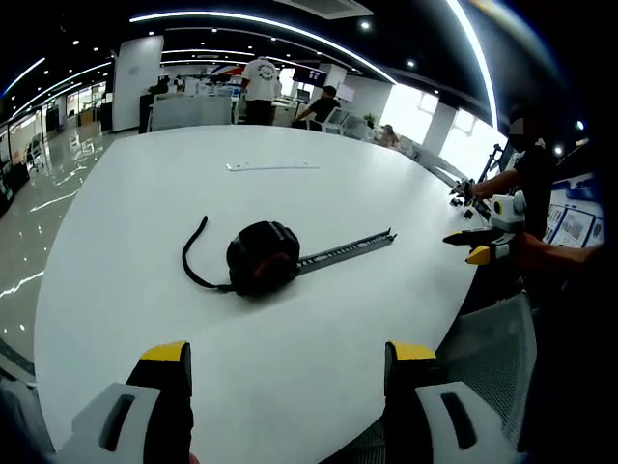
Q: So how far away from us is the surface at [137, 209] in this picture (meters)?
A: Depth: 0.306 meters.
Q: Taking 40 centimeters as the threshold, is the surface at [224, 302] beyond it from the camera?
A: No
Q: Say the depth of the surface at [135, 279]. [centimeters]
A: That's 21.2 centimeters.
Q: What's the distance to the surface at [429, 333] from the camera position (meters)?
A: The depth is 0.262 meters.
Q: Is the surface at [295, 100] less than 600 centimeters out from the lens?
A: Yes
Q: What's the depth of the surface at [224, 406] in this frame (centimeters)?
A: 14.6 centimeters or so.
